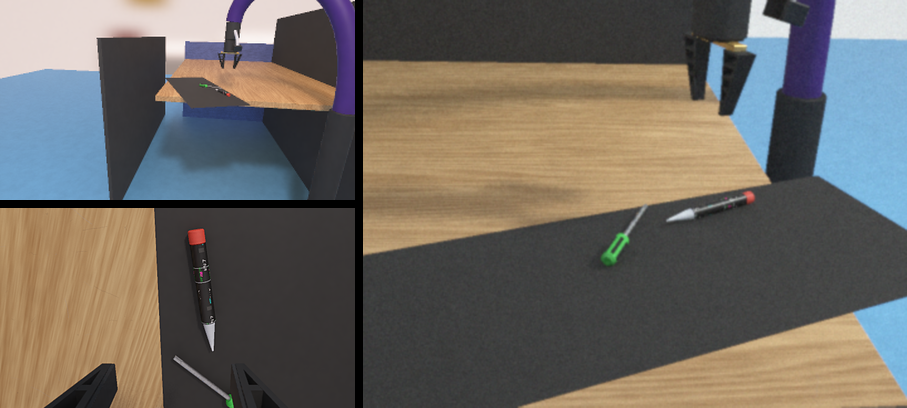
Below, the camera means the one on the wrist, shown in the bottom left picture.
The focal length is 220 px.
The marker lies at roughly 20.9 centimeters from the camera.
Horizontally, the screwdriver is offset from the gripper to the right.
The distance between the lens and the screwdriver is 24.7 centimeters.
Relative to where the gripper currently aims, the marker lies 1.8 centimeters right and 1.6 centimeters up.
